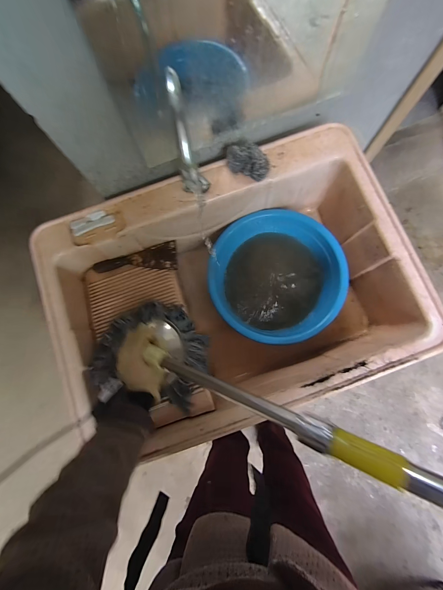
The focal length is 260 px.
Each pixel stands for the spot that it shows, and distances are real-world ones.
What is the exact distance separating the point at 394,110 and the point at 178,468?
61.60 inches

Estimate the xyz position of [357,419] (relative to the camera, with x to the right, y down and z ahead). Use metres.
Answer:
(0.637, 0.587, 1.242)

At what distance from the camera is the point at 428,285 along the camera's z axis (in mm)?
544

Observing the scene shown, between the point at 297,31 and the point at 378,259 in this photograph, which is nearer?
the point at 378,259

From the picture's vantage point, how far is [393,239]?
0.568m

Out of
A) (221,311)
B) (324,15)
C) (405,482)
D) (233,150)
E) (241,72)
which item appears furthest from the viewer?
(324,15)

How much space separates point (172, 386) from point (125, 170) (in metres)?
0.487

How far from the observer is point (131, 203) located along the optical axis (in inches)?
23.96

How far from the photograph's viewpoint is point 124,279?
2.205 feet

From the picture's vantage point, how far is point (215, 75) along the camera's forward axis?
463 millimetres

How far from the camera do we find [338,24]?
5.405 ft

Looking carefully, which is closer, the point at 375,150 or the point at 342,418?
the point at 375,150

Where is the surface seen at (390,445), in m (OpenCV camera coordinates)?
(0.779, 0.692, 1.217)

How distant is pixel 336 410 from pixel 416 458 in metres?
0.393

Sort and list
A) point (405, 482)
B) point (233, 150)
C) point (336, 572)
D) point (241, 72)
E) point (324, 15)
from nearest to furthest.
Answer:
point (405, 482), point (336, 572), point (241, 72), point (233, 150), point (324, 15)

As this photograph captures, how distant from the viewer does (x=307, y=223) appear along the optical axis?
2.246 ft

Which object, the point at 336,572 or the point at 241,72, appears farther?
the point at 241,72

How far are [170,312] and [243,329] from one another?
186 millimetres

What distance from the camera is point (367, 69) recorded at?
58.8cm

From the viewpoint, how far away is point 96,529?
288mm

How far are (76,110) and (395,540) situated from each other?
1.805 meters

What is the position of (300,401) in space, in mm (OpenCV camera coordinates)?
(152, 207, 512)

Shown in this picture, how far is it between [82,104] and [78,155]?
0.318 ft
